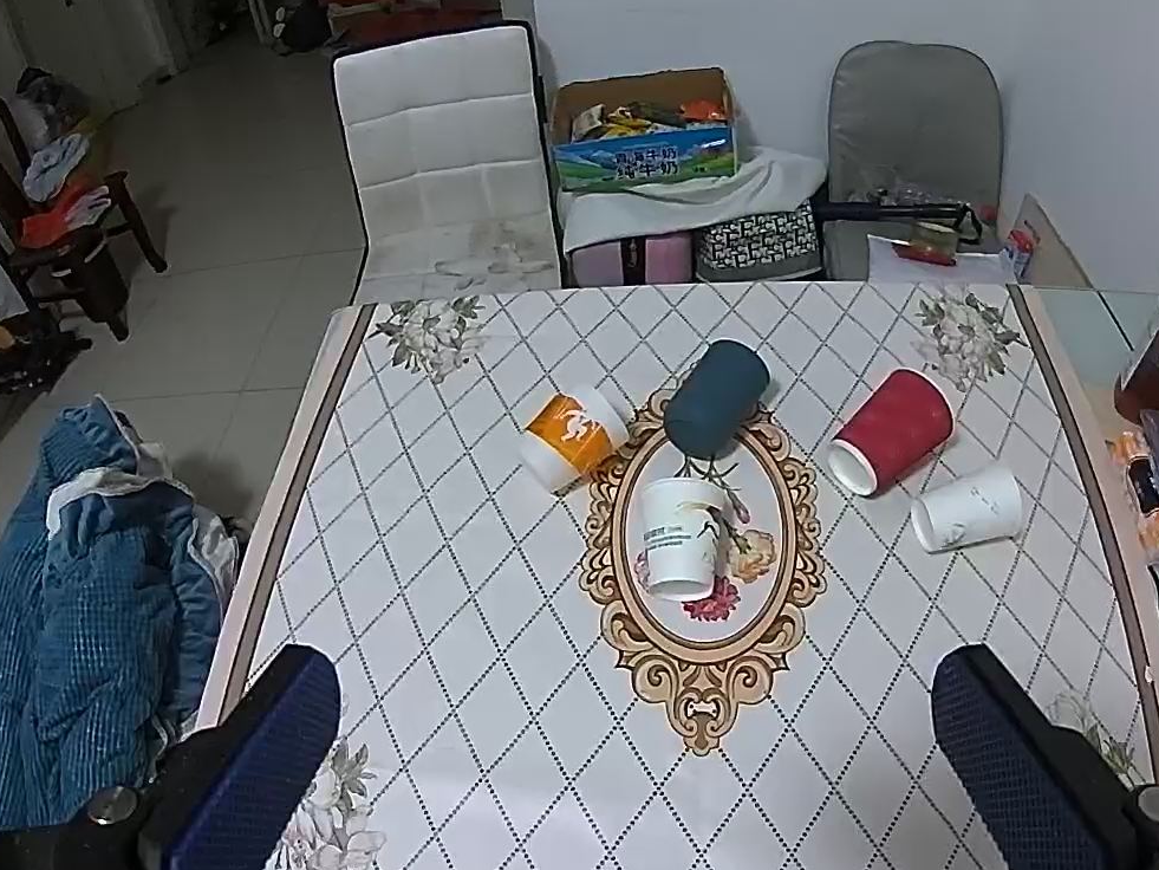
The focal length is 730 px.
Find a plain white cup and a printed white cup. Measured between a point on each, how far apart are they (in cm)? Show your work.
Plain white cup: pixel (682, 511), depth ≈ 59.5 cm
Printed white cup: pixel (577, 430), depth ≈ 64.6 cm
Gap in the image plane ≈ 11.2 cm
Depth gap = 64.6 - 59.5 = 5.1 cm
Straight-line distance = √(gap in the image plane² + depth gap²) = √(11.2² + 5.1²) = 12.3 cm
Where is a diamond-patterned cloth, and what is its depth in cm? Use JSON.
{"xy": [505, 793], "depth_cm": 51.1}
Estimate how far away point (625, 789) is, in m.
0.512
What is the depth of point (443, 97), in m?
1.263
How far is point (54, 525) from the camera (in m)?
0.894
